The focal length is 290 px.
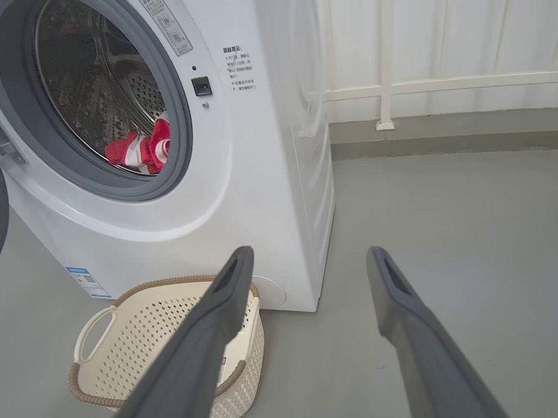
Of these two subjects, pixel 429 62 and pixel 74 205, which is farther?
pixel 429 62

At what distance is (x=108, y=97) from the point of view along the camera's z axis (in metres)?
0.667

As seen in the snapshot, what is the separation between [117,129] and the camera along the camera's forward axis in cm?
65.7

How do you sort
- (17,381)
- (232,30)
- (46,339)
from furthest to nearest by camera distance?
(46,339) → (17,381) → (232,30)

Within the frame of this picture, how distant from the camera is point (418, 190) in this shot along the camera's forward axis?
0.837 m

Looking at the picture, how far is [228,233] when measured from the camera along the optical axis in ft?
1.551

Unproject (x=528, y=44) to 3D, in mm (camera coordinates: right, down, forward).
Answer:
(828, -548, 855)

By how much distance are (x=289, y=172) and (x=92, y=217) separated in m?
0.409

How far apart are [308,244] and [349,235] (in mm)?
276

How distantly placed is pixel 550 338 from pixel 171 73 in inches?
27.36

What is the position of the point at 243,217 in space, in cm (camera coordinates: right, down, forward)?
(-5.5, 1.3, 44.2)

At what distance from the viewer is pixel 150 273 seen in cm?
59.6

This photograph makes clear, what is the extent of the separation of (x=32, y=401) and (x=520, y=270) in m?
0.990

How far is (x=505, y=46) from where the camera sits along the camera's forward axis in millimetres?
876

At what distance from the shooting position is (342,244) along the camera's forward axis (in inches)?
28.22

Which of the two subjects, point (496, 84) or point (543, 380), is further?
point (496, 84)

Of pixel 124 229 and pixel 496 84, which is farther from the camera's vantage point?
pixel 496 84

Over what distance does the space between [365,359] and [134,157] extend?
538 millimetres

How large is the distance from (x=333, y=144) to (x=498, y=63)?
2.055ft

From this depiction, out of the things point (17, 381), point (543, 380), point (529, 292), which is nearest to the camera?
point (543, 380)

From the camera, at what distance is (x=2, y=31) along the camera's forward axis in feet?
1.262

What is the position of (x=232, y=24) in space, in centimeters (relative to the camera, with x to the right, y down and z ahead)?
(-4.7, -18.9, 29.0)

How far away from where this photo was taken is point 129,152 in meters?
0.529
